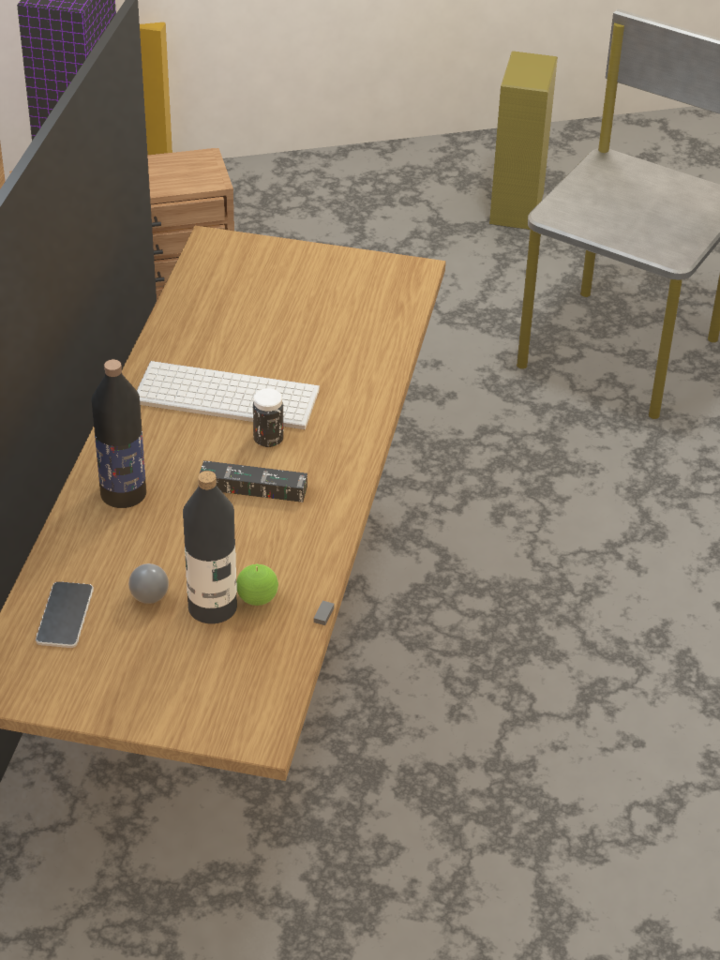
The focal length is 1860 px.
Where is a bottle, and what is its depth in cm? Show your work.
Pixel: (210, 552)
Edge pixels: (185, 548), (234, 546)
Apparent size = sqrt((234 - 185)**2 + (548 - 546)**2) = 49 px
Real size ~ 8.5 cm
Distance from the camera = focal length * real size / apparent size = 1860 * 8.5 / 49 = 322.7 cm
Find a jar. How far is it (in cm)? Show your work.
Pixel: (268, 418)
Edge pixels: (268, 388), (268, 446)
Apparent size = 446 - 388 = 58 px
Real size ~ 11.6 cm
Distance from the camera = focal length * real size / apparent size = 1860 * 11.6 / 58 = 372.0 cm
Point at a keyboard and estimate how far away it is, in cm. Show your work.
Pixel: (221, 393)
Edge pixels: (141, 382), (312, 407)
Apparent size = sqrt((312 - 141)**2 + (407 - 382)**2) = 173 px
Real size ~ 35.7 cm
Distance from the camera = focal length * real size / apparent size = 1860 * 35.7 / 173 = 383.8 cm
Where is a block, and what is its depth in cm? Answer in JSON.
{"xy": [323, 612], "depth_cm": 332.3}
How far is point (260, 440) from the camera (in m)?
3.661
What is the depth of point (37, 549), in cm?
344.4
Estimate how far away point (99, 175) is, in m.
3.844
